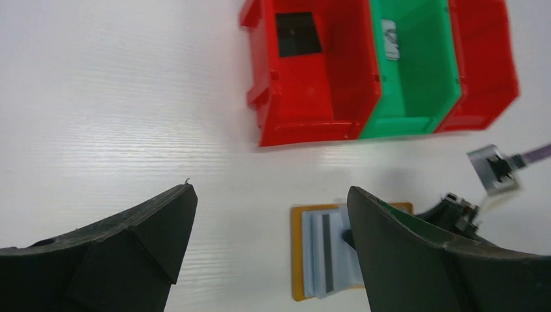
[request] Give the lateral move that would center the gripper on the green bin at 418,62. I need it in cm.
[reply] Right: 18.6 cm
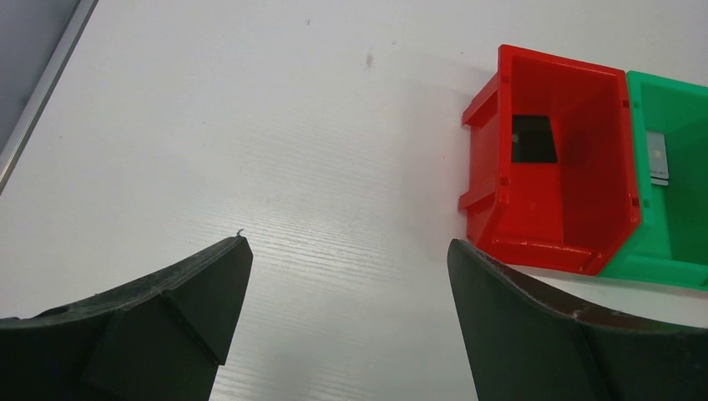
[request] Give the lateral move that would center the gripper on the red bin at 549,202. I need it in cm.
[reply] Right: 19.3 cm
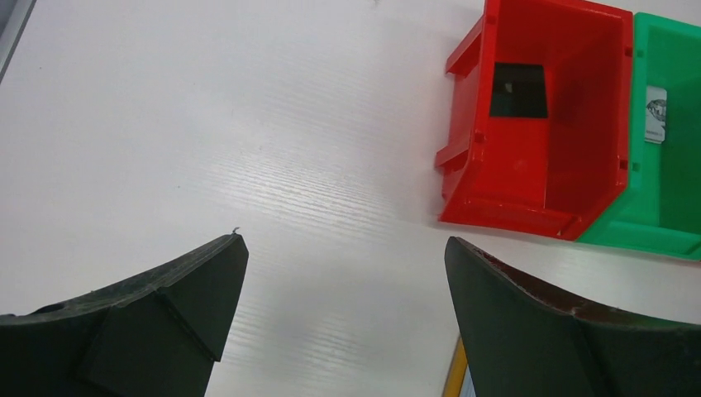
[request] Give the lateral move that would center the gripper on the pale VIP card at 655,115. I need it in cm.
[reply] Right: 30.5 cm
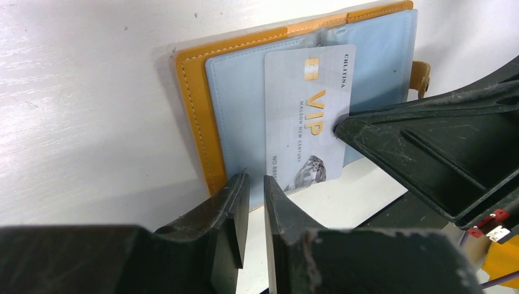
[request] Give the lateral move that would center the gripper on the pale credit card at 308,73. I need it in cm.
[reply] Right: 2.9 cm
